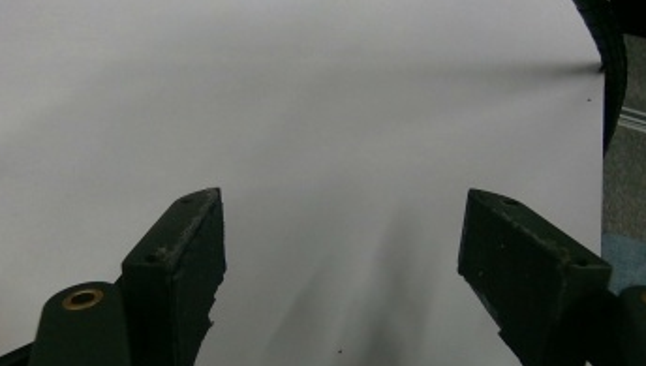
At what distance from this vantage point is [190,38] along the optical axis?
0.233 m

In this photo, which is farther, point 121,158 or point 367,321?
point 121,158

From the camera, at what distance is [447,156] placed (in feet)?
0.605

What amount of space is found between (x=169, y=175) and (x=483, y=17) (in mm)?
212

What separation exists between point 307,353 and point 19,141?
0.523 feet

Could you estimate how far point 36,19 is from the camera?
0.784 ft

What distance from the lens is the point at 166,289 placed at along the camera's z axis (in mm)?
66

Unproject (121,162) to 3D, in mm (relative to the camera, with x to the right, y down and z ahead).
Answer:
(-88, -9, 174)

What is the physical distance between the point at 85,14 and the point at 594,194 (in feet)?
0.951

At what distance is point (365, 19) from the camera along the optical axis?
251 millimetres

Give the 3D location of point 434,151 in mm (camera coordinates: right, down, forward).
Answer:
(50, -14, 186)

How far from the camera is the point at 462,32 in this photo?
0.247 m

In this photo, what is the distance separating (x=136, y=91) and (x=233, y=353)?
142 millimetres

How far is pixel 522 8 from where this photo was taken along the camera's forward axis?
0.268m

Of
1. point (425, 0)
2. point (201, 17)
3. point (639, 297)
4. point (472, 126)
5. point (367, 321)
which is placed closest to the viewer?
point (639, 297)

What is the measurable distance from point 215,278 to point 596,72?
9.32 inches

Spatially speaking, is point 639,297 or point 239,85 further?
point 239,85

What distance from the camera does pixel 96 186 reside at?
0.165 meters

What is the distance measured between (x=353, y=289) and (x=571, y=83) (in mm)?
170

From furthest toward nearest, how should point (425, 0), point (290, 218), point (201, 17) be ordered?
point (425, 0), point (201, 17), point (290, 218)

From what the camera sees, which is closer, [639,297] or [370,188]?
[639,297]

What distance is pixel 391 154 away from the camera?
0.183 meters

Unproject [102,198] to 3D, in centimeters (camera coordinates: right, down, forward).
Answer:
(-9.0, 0.6, 16.2)
